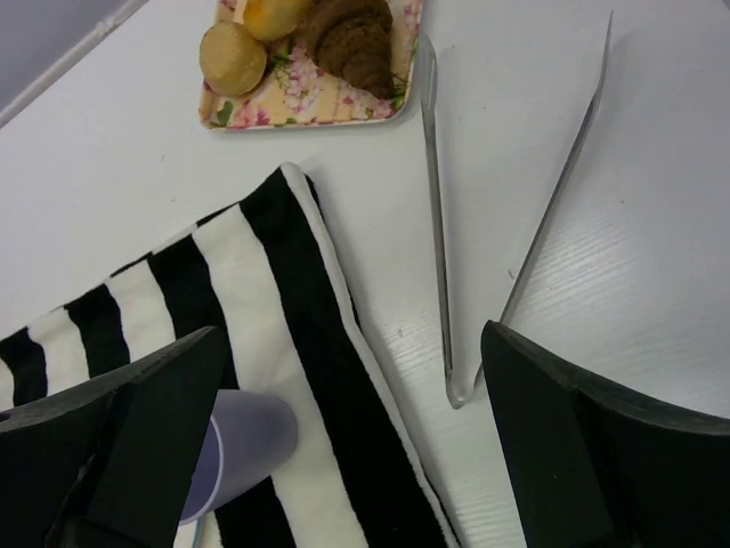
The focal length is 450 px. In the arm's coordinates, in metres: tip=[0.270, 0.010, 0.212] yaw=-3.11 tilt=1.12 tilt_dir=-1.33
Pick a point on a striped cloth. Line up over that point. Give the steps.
Striped cloth: pixel (254, 273)
Spot straight below the gripper: (466, 353)
Offset right in the image ~ -0.171 m
Offset up in the image ~ 0.070 m
Image right, in the arm's axes = (cos(yaw), sin(yaw)) = (cos(-3.11), sin(-3.11)) = (-1.000, -0.032)
Image up, in the arm's axes = (-sin(yaw), cos(yaw)) = (0.032, -1.000)
Move = offset right * image right + offset up * image up = -0.171 * (-1.000, -0.032) + 0.070 * (0.032, -1.000) = (0.173, -0.065) m
Goal = tip + move = (0.270, 0.010) + (0.173, -0.065) = (0.443, -0.055) m
Distance to move = sqrt(0.173**2 + (-0.065)**2) = 0.185 m
Already lined up (within 0.02 m)? 0.185 >= 0.02, so no
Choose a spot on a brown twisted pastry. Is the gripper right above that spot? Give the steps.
Brown twisted pastry: pixel (346, 31)
Spot straight below the gripper: (466, 353)
Offset right in the image ~ -0.065 m
Offset up in the image ~ 0.238 m
Image right, in the arm's axes = (cos(yaw), sin(yaw)) = (cos(-3.11), sin(-3.11)) = (-1.000, -0.032)
Image up, in the arm's axes = (-sin(yaw), cos(yaw)) = (0.032, -1.000)
Move = offset right * image right + offset up * image up = -0.065 * (-1.000, -0.032) + 0.238 * (0.032, -1.000) = (0.073, -0.236) m
Goal = tip + move = (0.270, 0.010) + (0.073, -0.236) = (0.343, -0.226) m
Distance to move = sqrt(0.073**2 + (-0.236)**2) = 0.247 m
Lined up (within 0.02 m)? 0.247 >= 0.02, so no
